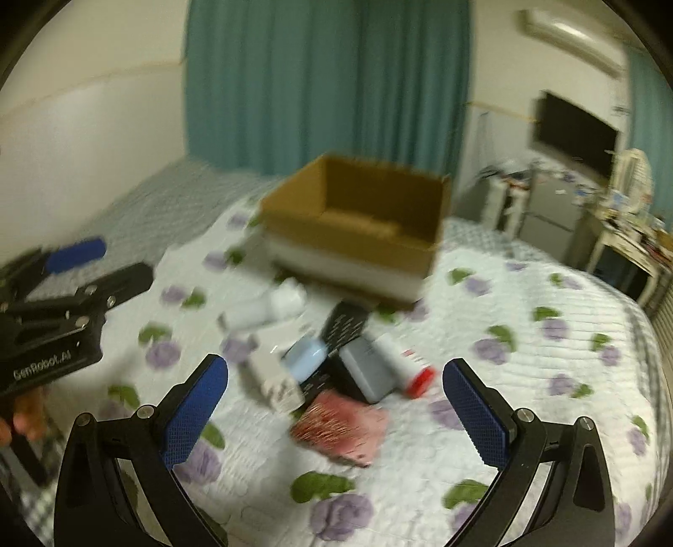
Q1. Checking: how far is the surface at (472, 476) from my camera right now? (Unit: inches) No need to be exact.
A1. It's roughly 6in from the lens.

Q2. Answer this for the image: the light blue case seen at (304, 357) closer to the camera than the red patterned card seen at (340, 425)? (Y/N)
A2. N

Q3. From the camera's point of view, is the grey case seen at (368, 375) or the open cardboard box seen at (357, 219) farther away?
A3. The open cardboard box is the more distant one.

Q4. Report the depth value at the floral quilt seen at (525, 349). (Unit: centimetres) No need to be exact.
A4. Looks like 26cm.

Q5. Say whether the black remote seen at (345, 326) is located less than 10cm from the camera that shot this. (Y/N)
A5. N

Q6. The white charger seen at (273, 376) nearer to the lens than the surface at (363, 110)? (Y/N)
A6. Y

